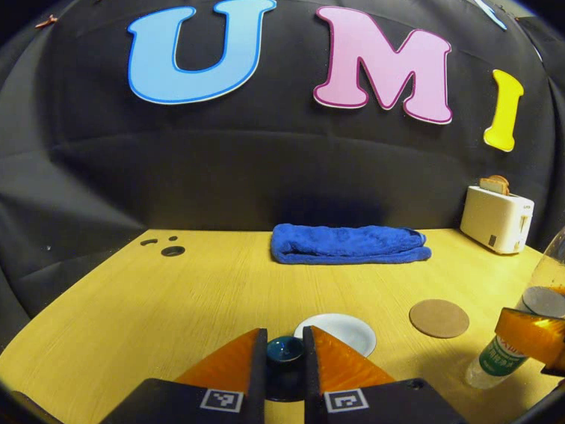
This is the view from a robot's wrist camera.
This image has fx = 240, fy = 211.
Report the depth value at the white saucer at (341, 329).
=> 20.7 centimetres.
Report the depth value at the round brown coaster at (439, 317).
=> 24.7 centimetres.
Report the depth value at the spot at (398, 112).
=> 43.7 centimetres.
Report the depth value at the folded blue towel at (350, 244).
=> 48.6 centimetres.
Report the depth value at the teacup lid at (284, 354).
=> 10.9 centimetres.
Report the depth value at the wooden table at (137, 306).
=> 27.9 centimetres.
